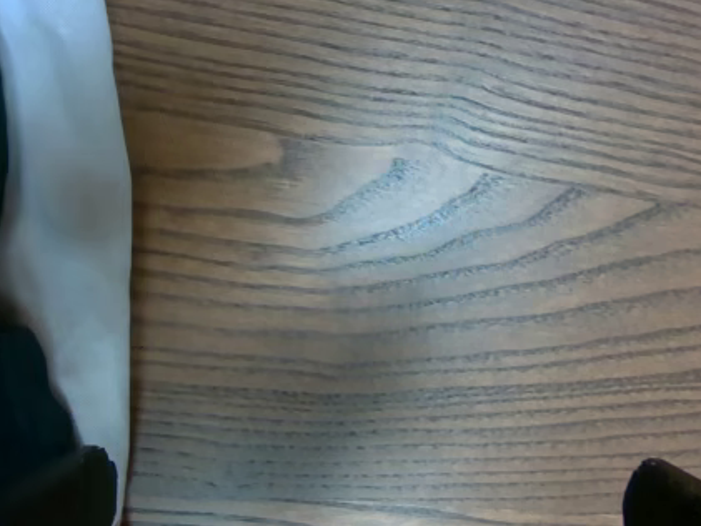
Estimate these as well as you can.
Is the gripper currently to the right of the whitish garment located at (64,245), so that it must move left? Answer yes or no. -> Yes
In the wrist cam view, is the whitish garment located at (64,245) up or down from where the gripper points, and by how much in cm? Roughly is fine. Spell it out. -> Two centimetres up
what's the forward distance to the whitish garment located at (64,245) from the fingertips along the gripper's axis
[cm] Roughly is fine. Spell it out. -> Six centimetres
